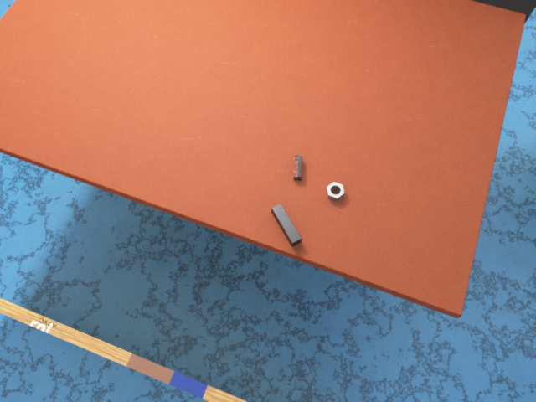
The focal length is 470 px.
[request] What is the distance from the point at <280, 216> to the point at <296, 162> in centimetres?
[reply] 15.2 cm.
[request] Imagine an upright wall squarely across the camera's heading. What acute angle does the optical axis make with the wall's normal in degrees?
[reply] 66°.
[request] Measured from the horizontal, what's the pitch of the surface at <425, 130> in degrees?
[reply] 0°.
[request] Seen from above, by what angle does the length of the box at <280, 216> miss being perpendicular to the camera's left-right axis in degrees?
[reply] 27°.
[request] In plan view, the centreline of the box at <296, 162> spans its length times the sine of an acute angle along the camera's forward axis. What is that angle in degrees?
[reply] 87°.
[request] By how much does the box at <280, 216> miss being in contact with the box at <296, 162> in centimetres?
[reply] 8.0 cm.
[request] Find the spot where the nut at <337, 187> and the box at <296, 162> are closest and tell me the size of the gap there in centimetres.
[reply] 6.6 cm.
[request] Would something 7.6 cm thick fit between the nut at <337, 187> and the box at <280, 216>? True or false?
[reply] True.
